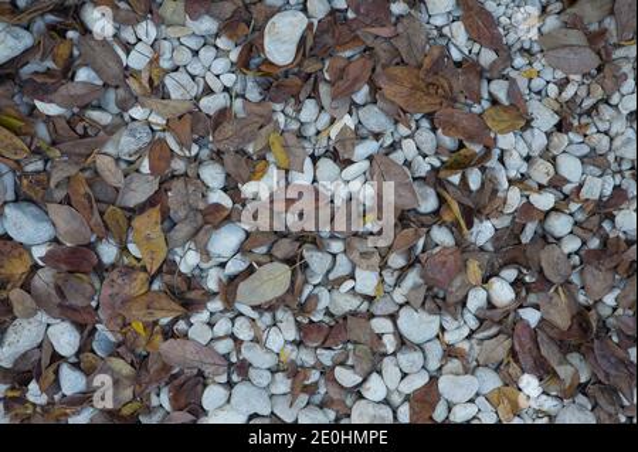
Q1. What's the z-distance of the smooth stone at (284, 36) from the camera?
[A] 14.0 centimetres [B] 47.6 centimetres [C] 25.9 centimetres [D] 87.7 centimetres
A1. D

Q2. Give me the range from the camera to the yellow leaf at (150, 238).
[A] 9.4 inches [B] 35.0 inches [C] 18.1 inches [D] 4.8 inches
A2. B

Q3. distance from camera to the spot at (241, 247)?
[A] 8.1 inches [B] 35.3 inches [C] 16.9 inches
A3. B

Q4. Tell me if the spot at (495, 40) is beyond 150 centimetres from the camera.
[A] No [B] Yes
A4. A

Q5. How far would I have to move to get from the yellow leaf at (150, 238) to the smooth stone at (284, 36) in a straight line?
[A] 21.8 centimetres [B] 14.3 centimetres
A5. A

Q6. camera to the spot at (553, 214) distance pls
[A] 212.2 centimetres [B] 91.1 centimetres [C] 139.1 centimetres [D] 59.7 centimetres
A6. B

